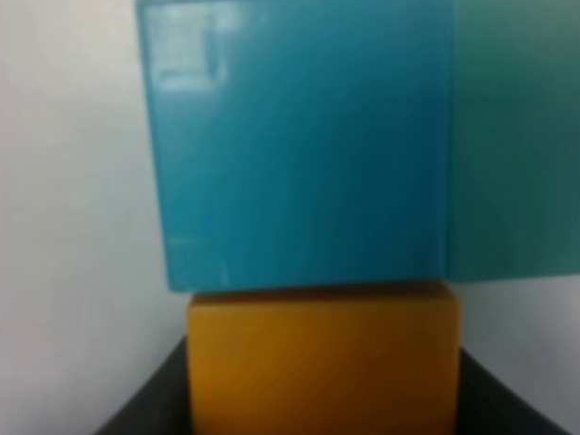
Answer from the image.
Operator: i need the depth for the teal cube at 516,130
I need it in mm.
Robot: ~86 millimeters
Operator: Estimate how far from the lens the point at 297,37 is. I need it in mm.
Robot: ~81 millimeters
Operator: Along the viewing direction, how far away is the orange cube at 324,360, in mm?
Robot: ~91 millimeters
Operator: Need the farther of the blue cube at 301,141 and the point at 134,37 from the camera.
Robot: the point at 134,37
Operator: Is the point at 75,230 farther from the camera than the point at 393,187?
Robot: yes
